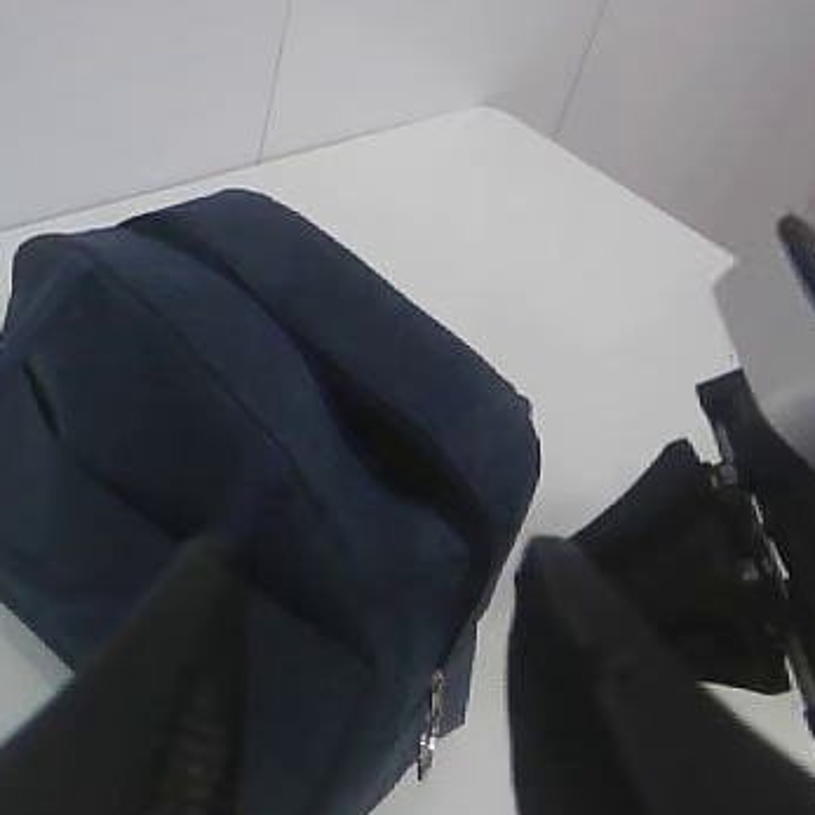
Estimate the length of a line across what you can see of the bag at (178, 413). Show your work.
Physical span ~ 26.2 cm
Opposite edges: (18, 249), (464, 706)
Apparent span = sqrt((464 - 18)**2 + (706 - 249)**2) = 639 px
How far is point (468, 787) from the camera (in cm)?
49.8
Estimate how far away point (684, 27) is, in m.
1.094
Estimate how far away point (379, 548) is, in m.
0.380
